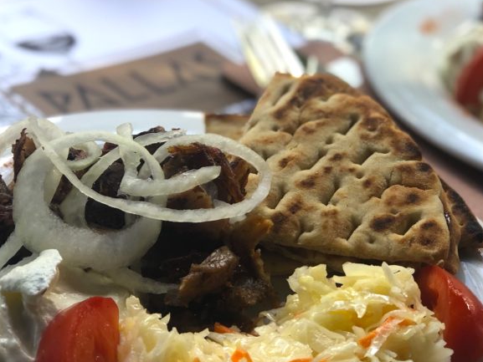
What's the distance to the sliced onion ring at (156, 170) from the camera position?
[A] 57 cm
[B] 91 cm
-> A
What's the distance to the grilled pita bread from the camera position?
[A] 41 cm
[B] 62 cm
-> B
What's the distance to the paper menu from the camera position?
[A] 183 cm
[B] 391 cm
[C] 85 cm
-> C
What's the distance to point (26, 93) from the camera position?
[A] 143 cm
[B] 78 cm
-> B
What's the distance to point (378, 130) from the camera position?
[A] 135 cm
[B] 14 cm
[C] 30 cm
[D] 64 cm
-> D
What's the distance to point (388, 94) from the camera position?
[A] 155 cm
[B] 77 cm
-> B
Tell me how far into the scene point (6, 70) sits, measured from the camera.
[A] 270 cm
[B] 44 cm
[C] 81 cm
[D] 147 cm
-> C
